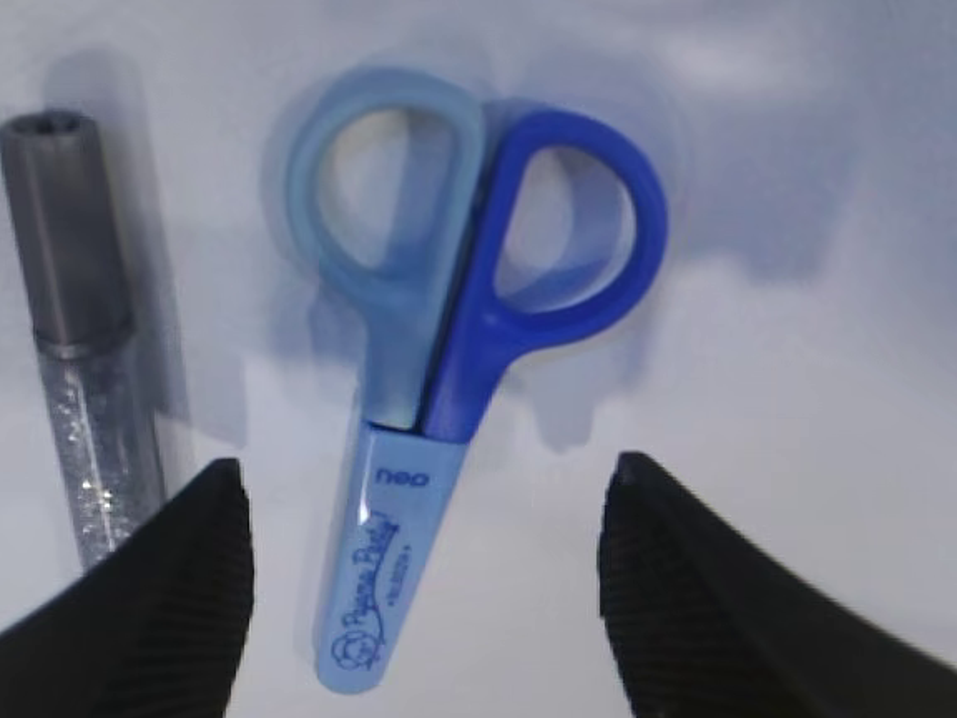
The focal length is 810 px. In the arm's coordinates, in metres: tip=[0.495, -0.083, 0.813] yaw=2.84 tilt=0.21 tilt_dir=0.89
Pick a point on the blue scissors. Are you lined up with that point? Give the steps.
Blue scissors: at (442, 391)
Going straight down, the gripper lands at: (424, 434)
Gap right in the picture ≈ 0.003 m
Gap up in the picture ≈ 0.007 m
Picture right, in the arm's axes = (cos(yaw), sin(yaw)) = (cos(2.84), sin(2.84)) = (-0.955, 0.297)
Picture up, in the arm's axes = (-sin(yaw), cos(yaw)) = (-0.297, -0.955)
Move = gap right × picture right + gap up × picture up = 0.003 × (-0.955, 0.297) + 0.007 × (-0.297, -0.955) = (-0.005, -0.006) m
New position = tip + move = (0.495, -0.083) + (-0.005, -0.006) = (0.490, -0.089) m
Length of the move = √((-0.005)² + (-0.006)²) = 0.008 m
Lined up (within 0.02 m)? 0.008 < 0.02, so yes
